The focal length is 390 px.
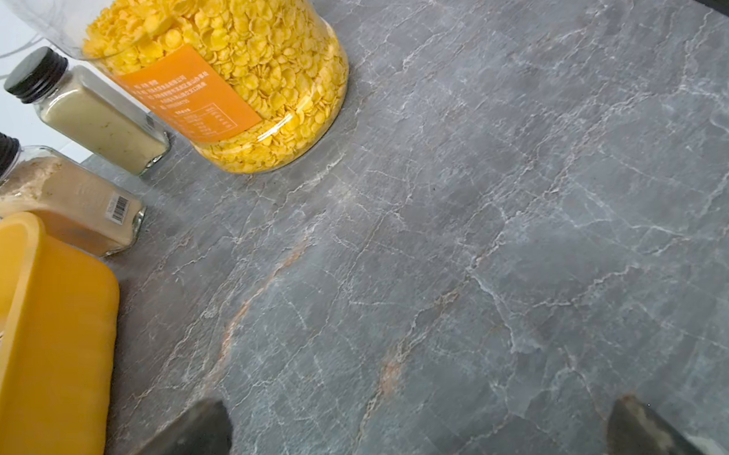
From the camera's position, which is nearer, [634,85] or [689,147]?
[689,147]

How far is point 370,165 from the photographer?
264mm

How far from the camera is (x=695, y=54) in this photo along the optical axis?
18.3 centimetres

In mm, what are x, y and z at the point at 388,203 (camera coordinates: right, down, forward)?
(16, -15, 242)

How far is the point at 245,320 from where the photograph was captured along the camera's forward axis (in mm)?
259

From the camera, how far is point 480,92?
0.797 ft

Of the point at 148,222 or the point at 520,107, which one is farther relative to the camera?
the point at 148,222

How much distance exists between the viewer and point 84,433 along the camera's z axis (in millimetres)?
250

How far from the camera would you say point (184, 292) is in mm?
297

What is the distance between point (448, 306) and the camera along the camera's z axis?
7.78 inches

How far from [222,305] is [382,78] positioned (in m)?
0.19

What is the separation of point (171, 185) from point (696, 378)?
0.38m

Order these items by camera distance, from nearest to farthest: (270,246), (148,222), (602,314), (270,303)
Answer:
(602,314), (270,303), (270,246), (148,222)

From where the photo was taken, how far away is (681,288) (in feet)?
0.49

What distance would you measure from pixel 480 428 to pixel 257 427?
12.0 centimetres

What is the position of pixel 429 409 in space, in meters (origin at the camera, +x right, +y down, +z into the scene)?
(0.031, 0.077, 0.183)

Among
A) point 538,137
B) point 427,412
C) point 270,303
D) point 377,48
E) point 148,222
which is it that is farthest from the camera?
point 148,222

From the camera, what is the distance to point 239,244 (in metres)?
0.29

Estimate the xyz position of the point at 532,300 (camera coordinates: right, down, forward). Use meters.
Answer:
(0.080, 0.032, 0.178)

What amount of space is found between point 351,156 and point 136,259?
0.632 feet

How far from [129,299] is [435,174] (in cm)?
24.5

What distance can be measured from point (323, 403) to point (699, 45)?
0.886ft

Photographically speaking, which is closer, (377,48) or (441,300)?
(441,300)
